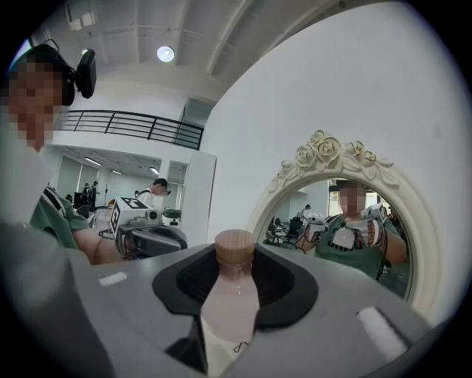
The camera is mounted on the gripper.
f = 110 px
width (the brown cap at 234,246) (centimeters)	3.5
